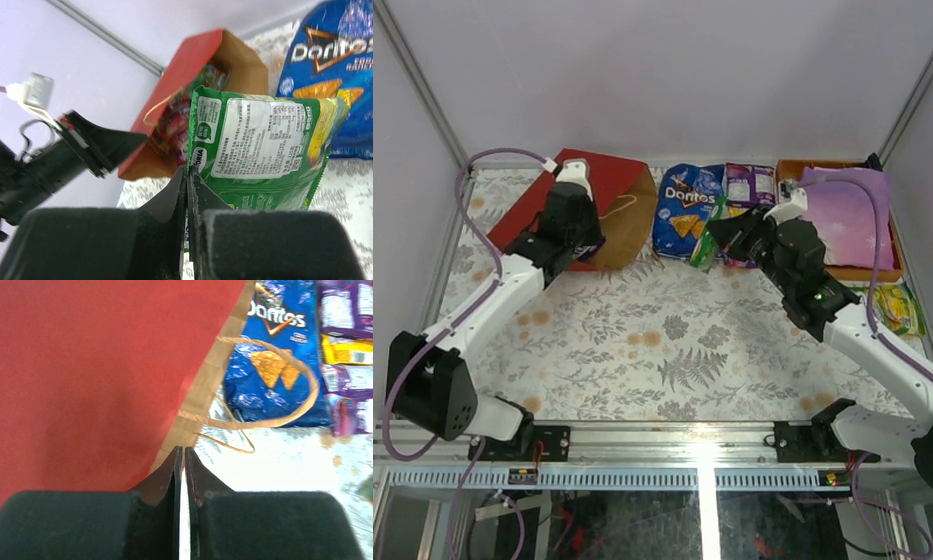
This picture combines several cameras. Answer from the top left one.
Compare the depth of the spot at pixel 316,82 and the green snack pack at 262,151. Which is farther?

The spot at pixel 316,82.

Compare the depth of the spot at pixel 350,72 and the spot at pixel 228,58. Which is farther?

The spot at pixel 228,58.

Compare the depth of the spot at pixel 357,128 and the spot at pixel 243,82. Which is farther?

The spot at pixel 243,82.

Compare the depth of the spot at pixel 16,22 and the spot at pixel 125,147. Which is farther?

The spot at pixel 16,22.

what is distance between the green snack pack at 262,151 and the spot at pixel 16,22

30.6 inches.

